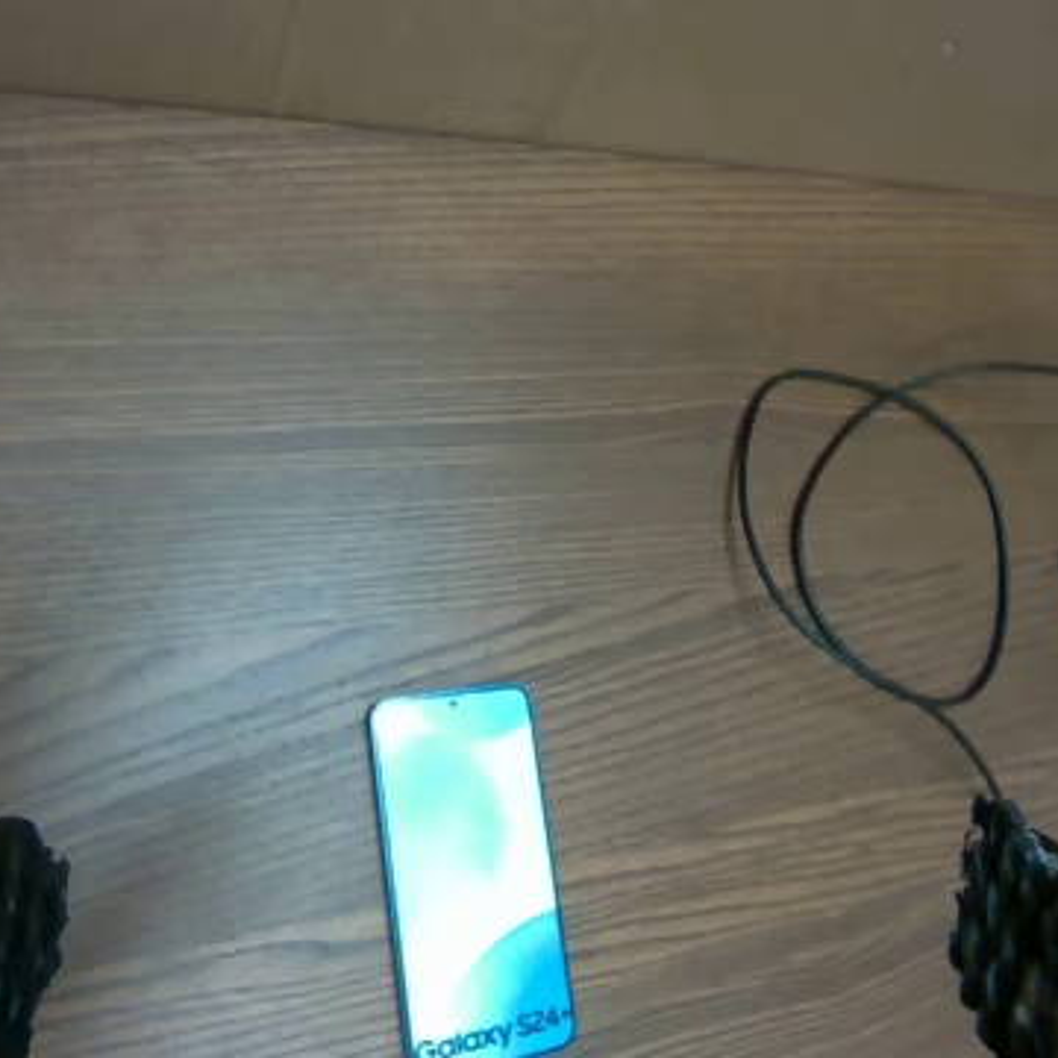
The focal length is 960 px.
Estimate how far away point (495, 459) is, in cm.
47.6
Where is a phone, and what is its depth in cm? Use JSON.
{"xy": [480, 950], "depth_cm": 41.0}
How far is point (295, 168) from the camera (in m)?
0.47
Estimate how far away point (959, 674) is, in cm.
55.9
